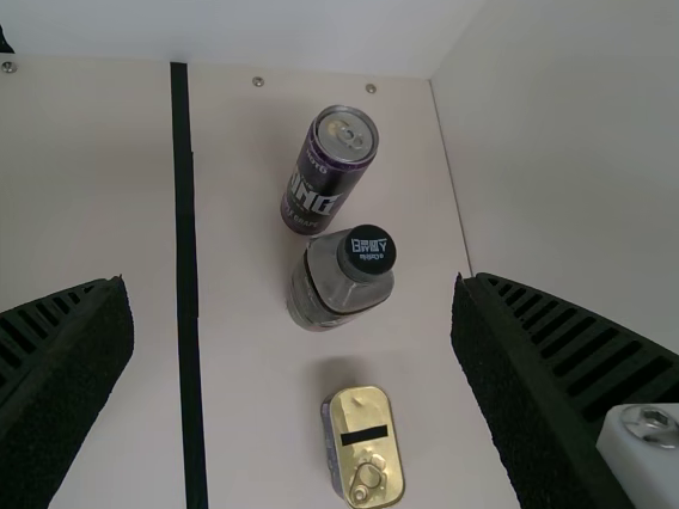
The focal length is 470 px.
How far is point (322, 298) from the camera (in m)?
0.359
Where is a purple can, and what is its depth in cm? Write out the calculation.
Location: (340, 146)
Edges: (299, 157), (354, 184)
Apparent size = sqrt((354 - 299)^2 + (184 - 157)^2) = 61 px
Real size ≈ 5.2 cm
Depth = focal length * real size / apparent size = 470 * 5.2 / 61 = 40.1 cm
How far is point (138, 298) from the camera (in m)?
0.438
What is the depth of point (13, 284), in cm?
41.5
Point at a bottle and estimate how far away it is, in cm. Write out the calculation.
Location: (342, 277)
Edges: (329, 234), (353, 318)
Apparent size = sqrt((353 - 329)^2 + (318 - 234)^2) = 87 px
Real size ≈ 6.8 cm
Depth = focal length * real size / apparent size = 470 * 6.8 / 87 = 36.7 cm
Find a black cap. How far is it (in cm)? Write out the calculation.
Location: (368, 246)
Edges: (344, 237), (394, 261)
Apparent size = sqrt((394 - 344)^2 + (261 - 237)^2) = 55 px
Real size ≈ 3.9 cm
Depth = focal length * real size / apparent size = 470 * 3.9 / 55 = 33.3 cm
